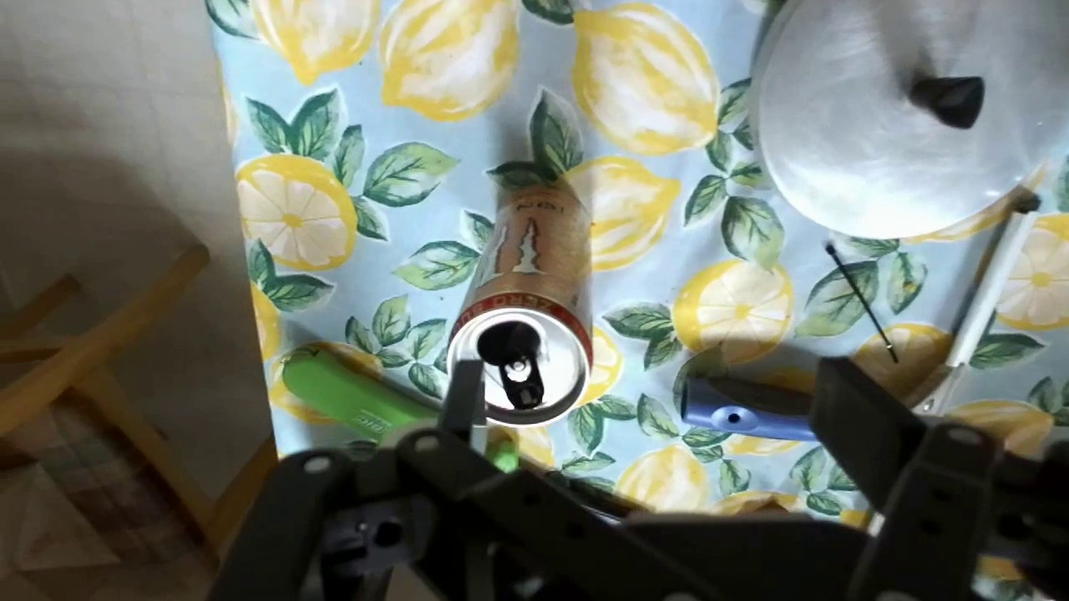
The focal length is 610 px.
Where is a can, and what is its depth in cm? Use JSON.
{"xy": [521, 328], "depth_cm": 22.5}
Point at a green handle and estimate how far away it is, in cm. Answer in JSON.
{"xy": [347, 395], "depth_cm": 41.0}
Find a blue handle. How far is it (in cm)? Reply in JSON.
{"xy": [718, 411], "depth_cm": 38.5}
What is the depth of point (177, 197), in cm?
118.3
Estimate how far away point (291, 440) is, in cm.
46.0
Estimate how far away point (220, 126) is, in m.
1.11
